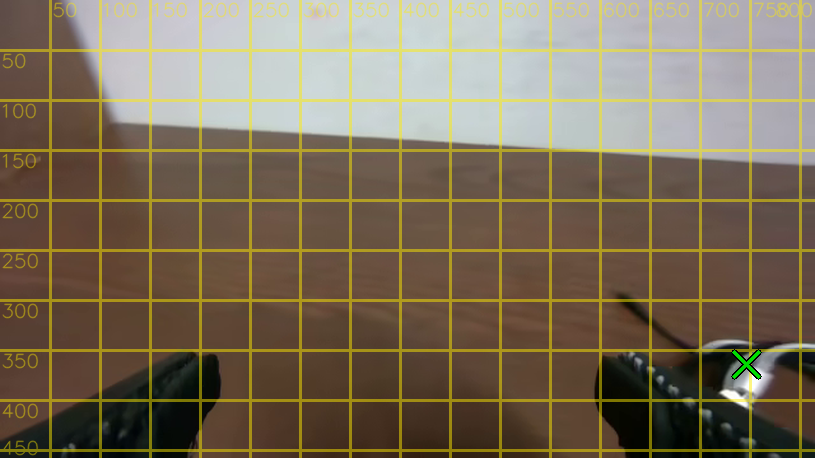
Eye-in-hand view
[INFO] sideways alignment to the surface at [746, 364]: Right by 0.225 meters.
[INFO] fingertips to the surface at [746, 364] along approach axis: 0.135 meters.
